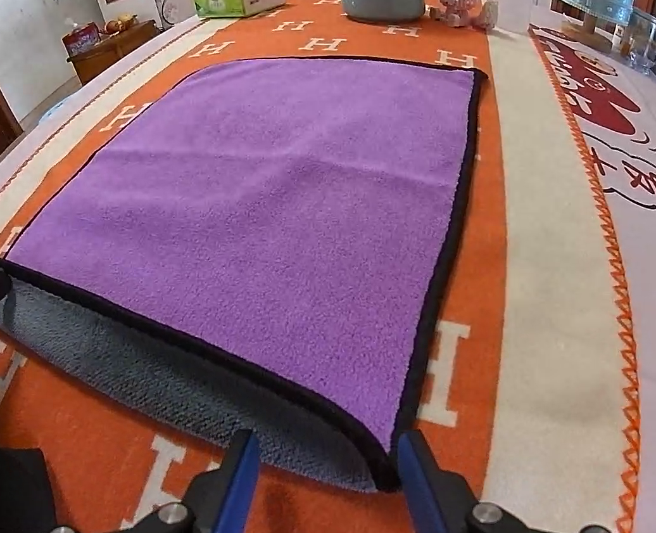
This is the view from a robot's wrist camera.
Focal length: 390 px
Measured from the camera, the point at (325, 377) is 14 centimetres away.
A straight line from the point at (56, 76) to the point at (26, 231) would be 381 centimetres long.
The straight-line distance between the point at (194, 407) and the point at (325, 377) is 5 centimetres.
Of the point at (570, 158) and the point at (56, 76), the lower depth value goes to the point at (570, 158).
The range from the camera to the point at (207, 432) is 13 centimetres.
